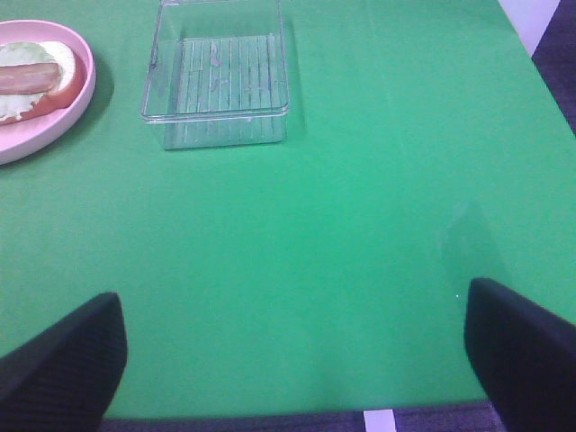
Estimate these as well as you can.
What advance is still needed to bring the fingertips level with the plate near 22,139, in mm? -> 333 mm
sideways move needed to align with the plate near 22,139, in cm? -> left 24.7 cm
